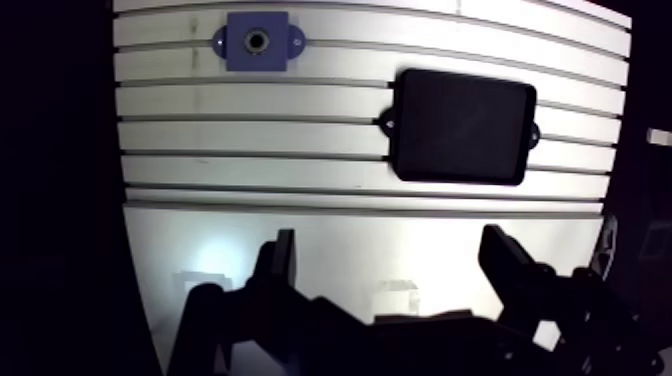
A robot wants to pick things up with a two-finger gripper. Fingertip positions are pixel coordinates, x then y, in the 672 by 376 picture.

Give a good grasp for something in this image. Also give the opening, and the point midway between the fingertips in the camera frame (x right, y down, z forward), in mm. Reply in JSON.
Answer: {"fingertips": [[470, 89], [472, 67]], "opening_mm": 31, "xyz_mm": [201, -153, 472]}

